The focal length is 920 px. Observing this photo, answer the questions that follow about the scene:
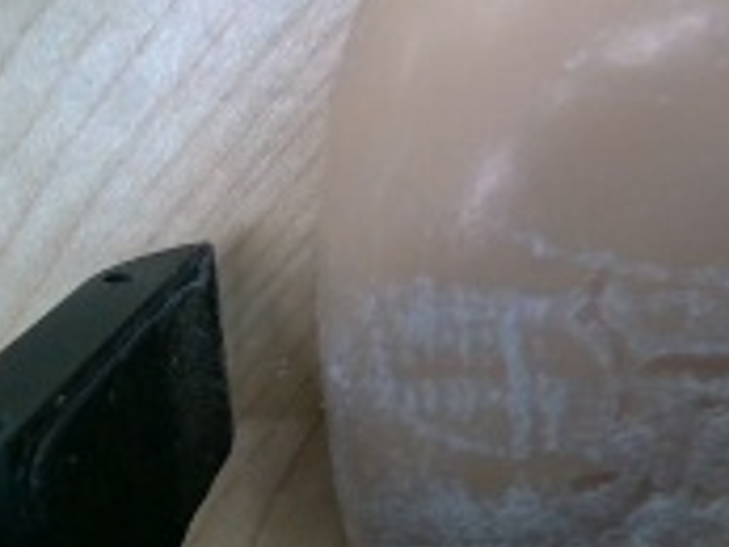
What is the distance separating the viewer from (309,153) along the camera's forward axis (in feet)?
0.327

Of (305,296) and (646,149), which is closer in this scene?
(646,149)

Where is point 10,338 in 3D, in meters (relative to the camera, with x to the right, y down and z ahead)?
(-0.039, 0.007, 0.111)

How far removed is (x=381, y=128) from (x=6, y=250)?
0.173 ft

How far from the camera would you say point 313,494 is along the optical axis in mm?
110

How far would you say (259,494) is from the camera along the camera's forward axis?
11.1 centimetres

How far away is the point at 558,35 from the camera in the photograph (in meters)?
0.070

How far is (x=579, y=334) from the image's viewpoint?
0.070 meters

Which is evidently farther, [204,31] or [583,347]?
[204,31]

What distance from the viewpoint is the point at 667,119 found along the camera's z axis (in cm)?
6.7

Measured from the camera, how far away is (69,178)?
0.105 metres

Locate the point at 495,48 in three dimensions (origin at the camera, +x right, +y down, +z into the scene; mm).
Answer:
(10, -18, 71)

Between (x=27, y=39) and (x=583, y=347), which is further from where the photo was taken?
(x=27, y=39)

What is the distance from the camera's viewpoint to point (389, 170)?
2.92 inches

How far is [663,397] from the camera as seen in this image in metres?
0.070

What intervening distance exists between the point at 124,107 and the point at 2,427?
4.6 centimetres

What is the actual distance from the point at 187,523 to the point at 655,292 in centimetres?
4.7

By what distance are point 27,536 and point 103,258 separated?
46 mm

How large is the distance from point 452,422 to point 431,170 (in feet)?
0.067

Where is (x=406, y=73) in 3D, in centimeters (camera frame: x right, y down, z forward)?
(0.4, -1.6, 7.5)

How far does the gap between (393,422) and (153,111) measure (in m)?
0.045
